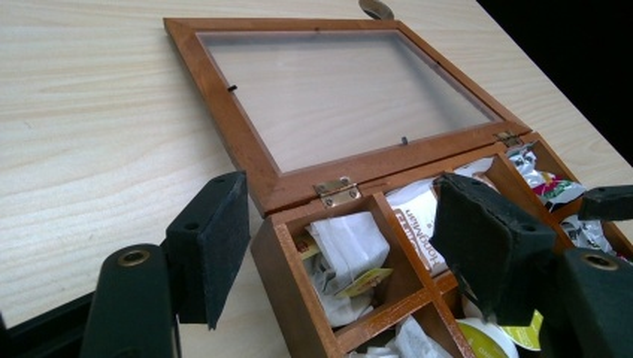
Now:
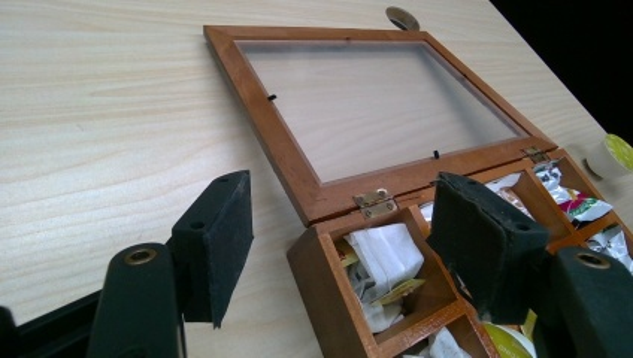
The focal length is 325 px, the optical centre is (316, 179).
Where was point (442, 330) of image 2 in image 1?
[408, 319]
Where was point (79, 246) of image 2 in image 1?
[23, 249]
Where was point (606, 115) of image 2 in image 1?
[587, 101]
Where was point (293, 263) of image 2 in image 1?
[256, 257]
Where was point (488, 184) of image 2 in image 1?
[459, 169]
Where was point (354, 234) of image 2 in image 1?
[315, 224]
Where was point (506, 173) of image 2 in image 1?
[476, 158]
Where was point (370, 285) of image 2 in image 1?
[332, 276]
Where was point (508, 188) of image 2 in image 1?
[481, 173]
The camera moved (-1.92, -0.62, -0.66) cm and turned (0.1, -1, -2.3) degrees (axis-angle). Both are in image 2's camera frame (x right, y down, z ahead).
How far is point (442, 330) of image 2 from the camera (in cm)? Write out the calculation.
Same point in image 1: (408, 319)
Lens distortion: small
Corrected for the turn = (408, 319) rotated by (-0.1, 1, 2.3) degrees = (408, 324)
Disparity in x = 408 - 442 = -34 px
Pixels from centre = 408 - 316 = 92 px
Depth = (focal length * move right - pixels from centre * move ahead) / disparity = (325 * (-1.92) - 92 * (-0.66)) / (-34) = (-624 - (-60.72)) / (-34) = -563.28 / (-34) = 16.6 cm
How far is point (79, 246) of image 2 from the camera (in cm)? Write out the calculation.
Same point in image 1: (23, 249)
Lens distortion: small
Corrected for the turn = (23, 249) rotated by (-0.1, 1, 2.3) degrees = (30, 237)
Disparity in x = 30 - 79 = -49 px
Pixels from centre = 30 - 316 = -286 px
Depth = (focal length * move right - pixels from centre * move ahead) / disparity = (325 * (-1.92) - (-286) * (-0.66)) / (-49) = (-624 - 188.76) / (-49) = -812.76 / (-49) = 16.6 cm
